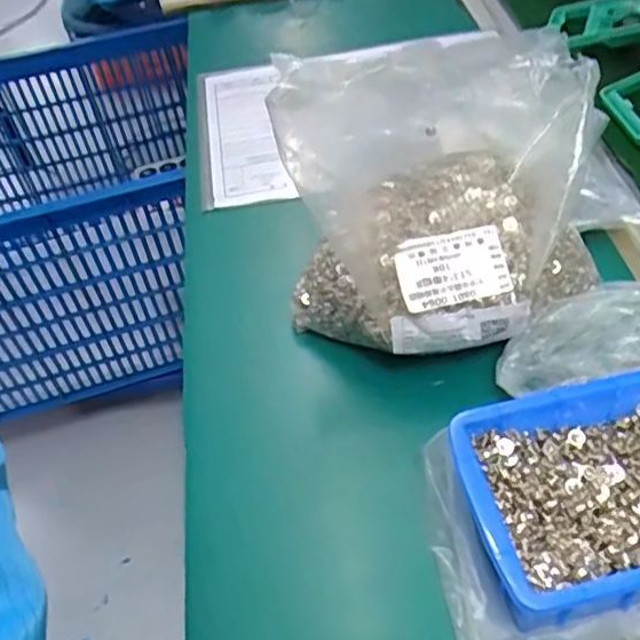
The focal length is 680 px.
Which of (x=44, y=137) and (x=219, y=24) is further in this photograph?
(x=44, y=137)

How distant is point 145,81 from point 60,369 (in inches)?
27.29

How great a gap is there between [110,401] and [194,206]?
78.6 centimetres

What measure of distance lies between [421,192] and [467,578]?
0.773ft

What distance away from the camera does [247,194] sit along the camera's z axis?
545 millimetres

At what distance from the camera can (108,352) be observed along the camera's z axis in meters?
1.100

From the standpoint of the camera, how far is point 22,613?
0.887 feet

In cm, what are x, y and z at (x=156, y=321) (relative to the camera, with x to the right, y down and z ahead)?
(-25.9, 0.2, 107.8)

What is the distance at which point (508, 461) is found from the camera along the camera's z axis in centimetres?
32.7

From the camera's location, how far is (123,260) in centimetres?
97.4

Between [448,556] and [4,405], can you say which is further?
[4,405]

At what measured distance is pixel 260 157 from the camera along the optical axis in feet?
1.876

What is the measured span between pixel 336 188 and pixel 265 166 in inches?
7.00

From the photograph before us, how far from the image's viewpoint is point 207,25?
76.4 cm

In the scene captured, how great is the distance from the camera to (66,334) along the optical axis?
3.408 ft

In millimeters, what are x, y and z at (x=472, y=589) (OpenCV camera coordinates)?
(71, 125, 312)

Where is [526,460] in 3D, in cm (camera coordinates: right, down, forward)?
(10.1, 6.9, 32.8)

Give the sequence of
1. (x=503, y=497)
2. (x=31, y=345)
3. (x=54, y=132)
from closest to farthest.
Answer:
(x=503, y=497) → (x=31, y=345) → (x=54, y=132)

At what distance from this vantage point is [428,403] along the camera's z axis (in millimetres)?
407

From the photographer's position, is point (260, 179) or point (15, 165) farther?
point (15, 165)

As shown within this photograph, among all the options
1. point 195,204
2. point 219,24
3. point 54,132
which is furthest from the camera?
point 54,132

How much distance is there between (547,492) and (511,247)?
5.35 inches

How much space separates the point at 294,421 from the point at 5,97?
97.4cm
